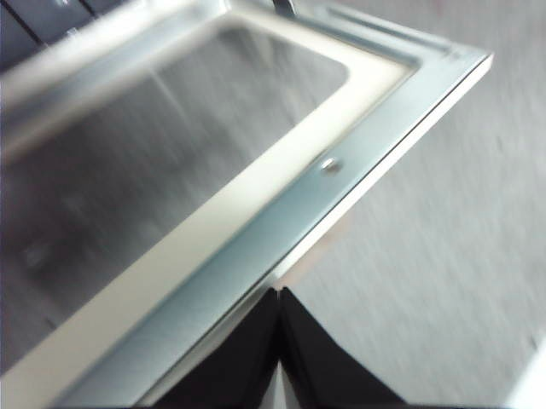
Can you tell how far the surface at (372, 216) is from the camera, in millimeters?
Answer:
Approx. 281 millimeters.
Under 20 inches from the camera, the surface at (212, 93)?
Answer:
Yes.
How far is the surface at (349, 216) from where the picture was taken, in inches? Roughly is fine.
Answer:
Approx. 11 inches.
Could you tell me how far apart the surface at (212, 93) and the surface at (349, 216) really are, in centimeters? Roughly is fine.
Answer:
Approx. 13 centimeters.
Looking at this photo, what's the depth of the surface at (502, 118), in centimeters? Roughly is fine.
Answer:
Approx. 33 centimeters.
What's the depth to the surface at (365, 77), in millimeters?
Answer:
Approx. 194 millimeters.
